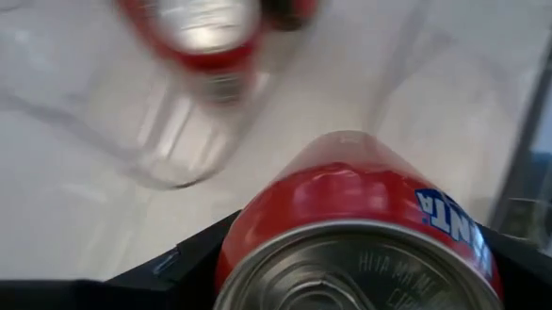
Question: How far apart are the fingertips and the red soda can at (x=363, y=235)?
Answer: The gap is 1.9 inches.

